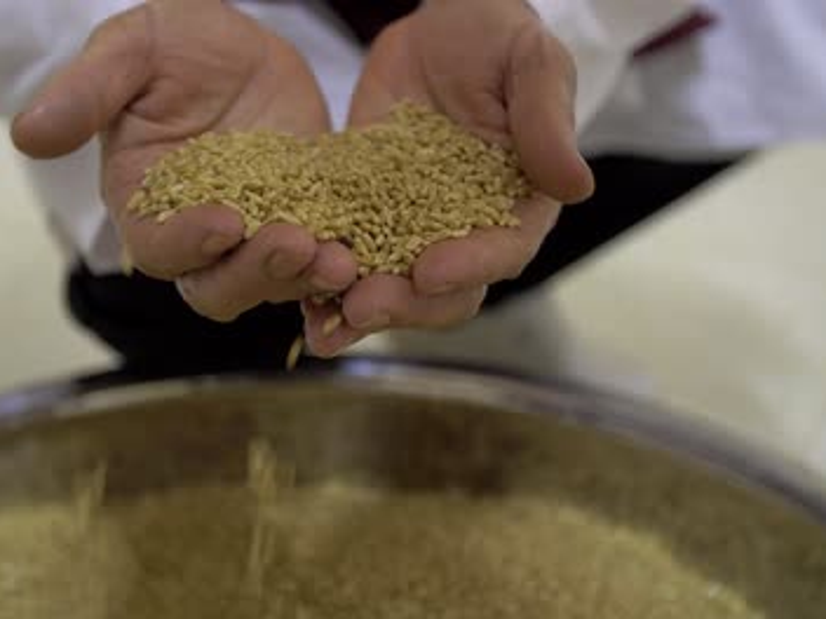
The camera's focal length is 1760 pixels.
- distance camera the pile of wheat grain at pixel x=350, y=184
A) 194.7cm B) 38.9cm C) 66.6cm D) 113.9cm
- C)
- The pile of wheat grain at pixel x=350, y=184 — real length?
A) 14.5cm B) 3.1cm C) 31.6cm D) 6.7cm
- A)
